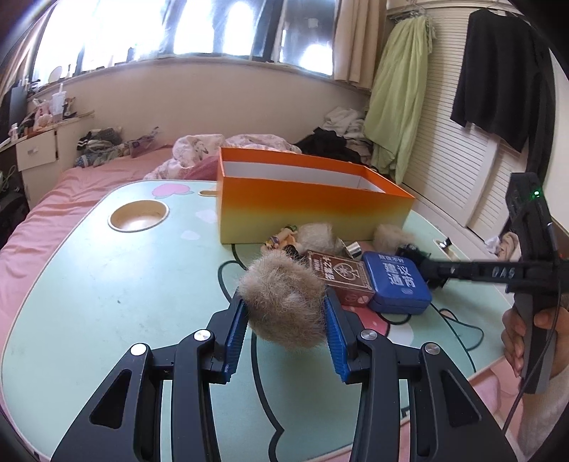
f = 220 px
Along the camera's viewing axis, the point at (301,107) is 121.7 cm out.
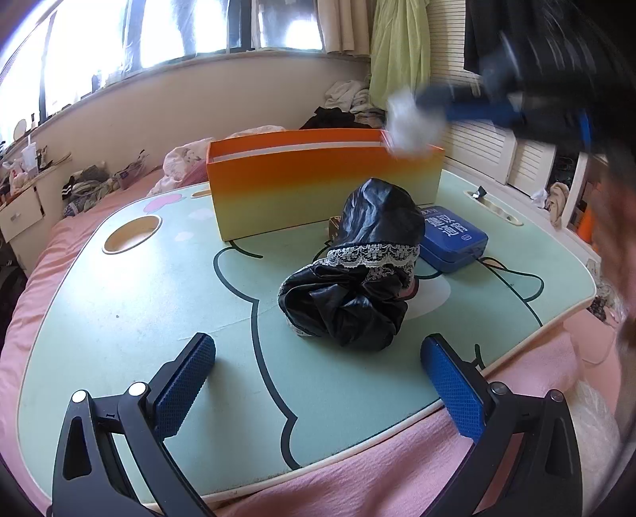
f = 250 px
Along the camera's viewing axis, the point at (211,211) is 23.9 cm out.
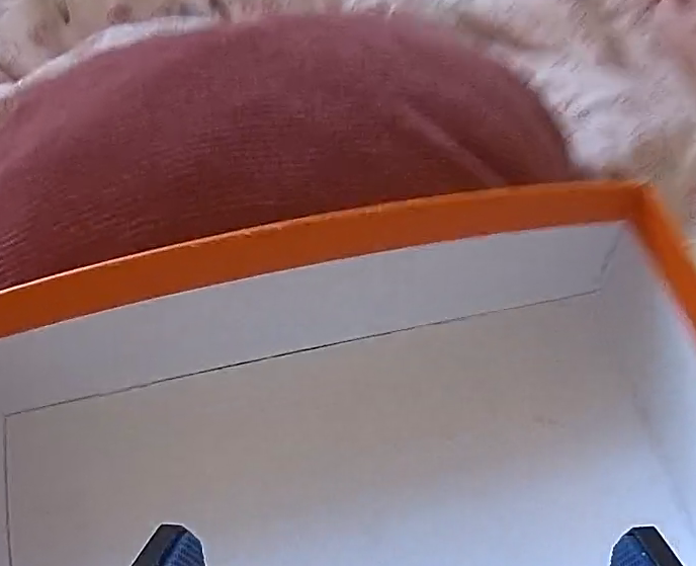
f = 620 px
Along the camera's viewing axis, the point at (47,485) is 19.4 cm out.
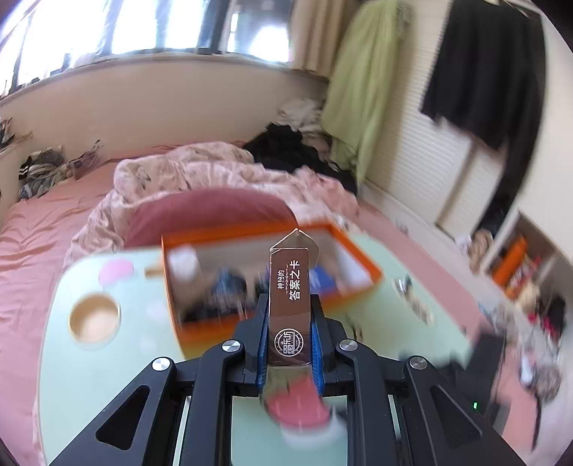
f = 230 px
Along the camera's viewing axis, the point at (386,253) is 43.0 cm out.
